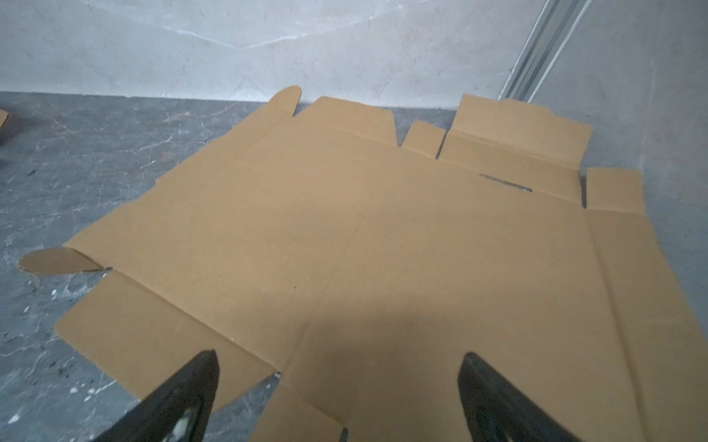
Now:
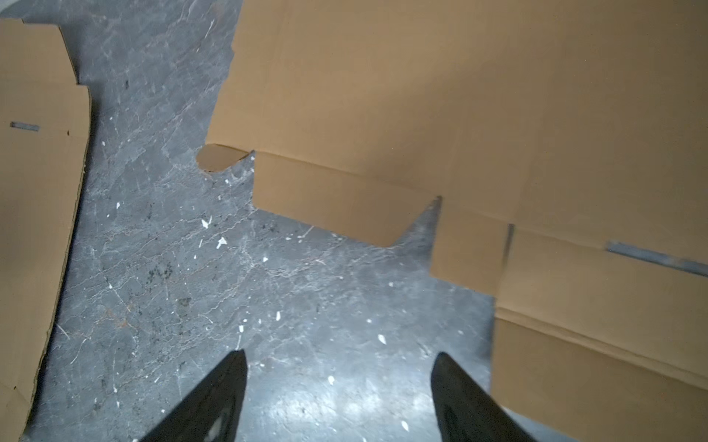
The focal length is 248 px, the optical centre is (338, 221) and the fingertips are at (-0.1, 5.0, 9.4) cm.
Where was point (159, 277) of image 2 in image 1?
out of view
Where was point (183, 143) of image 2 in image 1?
[39, 238]
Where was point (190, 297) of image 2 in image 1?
out of view
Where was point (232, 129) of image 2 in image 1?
[102, 241]
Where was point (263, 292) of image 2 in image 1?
out of view
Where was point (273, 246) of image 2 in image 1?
[43, 398]
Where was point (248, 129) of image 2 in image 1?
[119, 246]
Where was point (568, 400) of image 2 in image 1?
out of view
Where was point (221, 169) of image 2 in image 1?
[51, 274]
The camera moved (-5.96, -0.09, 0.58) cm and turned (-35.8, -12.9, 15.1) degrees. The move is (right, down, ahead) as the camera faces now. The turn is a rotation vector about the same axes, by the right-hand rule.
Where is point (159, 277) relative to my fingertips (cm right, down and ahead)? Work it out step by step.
Match in image 1: out of view, so can't triangulate
Depth by eye ≈ 23.9 cm
Right of the camera ≈ -17.2 cm
Down from the camera ≈ 5.0 cm
Offset = (right, down, depth) - fingertips = (-17.2, 5.0, 23.9) - (-0.1, 5.0, 9.4) = (-17.1, 0.0, 14.5) cm
Between the fingers? no
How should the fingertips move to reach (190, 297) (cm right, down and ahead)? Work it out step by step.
Match in image 1: out of view, so can't triangulate
Depth by eye ≈ 22.9 cm
Right of the camera ≈ -13.6 cm
Down from the camera ≈ 6.5 cm
Offset = (right, down, depth) - fingertips = (-13.6, 6.5, 22.9) - (-0.1, 5.0, 9.4) = (-13.5, 1.5, 13.5) cm
Between the fingers? no
